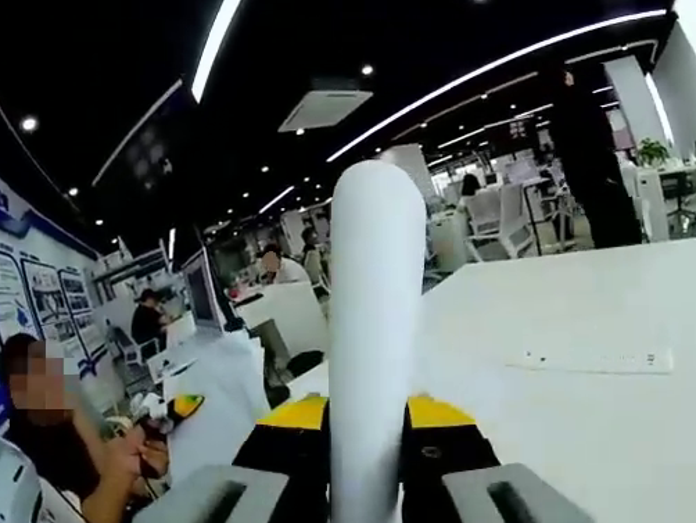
distance from camera to the surface at (x=320, y=341)?
Answer:
About 226 centimetres
Does the surface at (x=452, y=326) or the surface at (x=397, y=426) sit farther from the camera?
Answer:
The surface at (x=452, y=326)
Could you work out the distance between the surface at (x=320, y=341) and the surface at (x=470, y=217)?
Answer:
About 252 centimetres
From where this photo was taken, how far away is the surface at (x=498, y=271)?
Answer:
About 90 centimetres
Depth to the surface at (x=154, y=269), please.
Answer:
About 388 centimetres
Based on this photo, what's the distance between the surface at (x=498, y=271) and the surface at (x=452, y=326)?
Answer:
About 38 centimetres
Tell me how far into the scene the surface at (x=470, y=217) sits, measured from the camera.
Answer:
About 352 centimetres
Camera-to-surface at (x=129, y=278) range?
Answer:
About 365 centimetres
